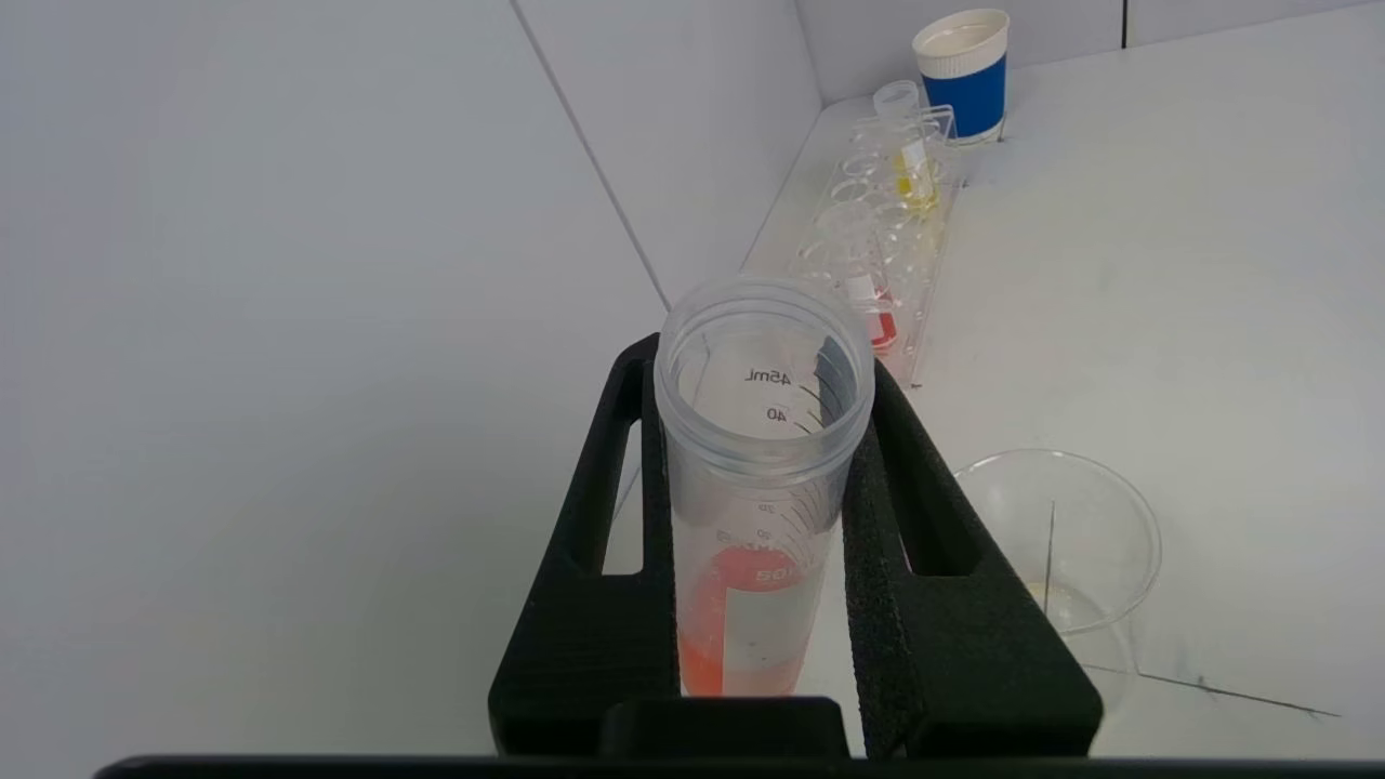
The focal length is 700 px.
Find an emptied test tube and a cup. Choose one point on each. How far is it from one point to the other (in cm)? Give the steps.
Emptied test tube: pixel (757, 506), depth ≈ 10.5 cm
Cup: pixel (964, 41), depth ≈ 60.0 cm
Offset across the image ≈ 39.1 cm
Depth offset = 60.0 - 10.5 = 49.5 cm
Total distance = √(offset across the image² + depth offset²) = √(39.1² + 49.5²) = 63.1 cm
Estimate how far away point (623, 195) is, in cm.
47.9
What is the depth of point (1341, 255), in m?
0.413
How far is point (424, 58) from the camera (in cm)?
33.8
